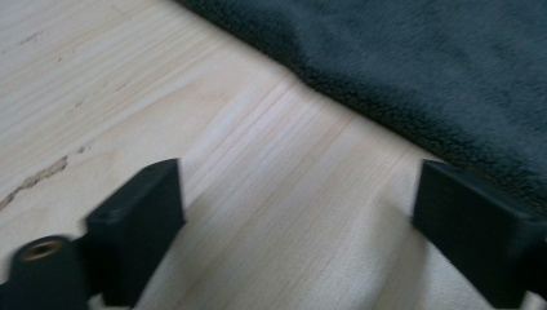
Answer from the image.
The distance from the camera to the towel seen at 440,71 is 4.8 in.
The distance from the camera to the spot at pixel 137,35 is 5.8 in.
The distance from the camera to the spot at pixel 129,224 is 2.4 in.
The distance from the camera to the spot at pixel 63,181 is 4.2 in.
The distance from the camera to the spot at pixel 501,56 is 5.1 in.
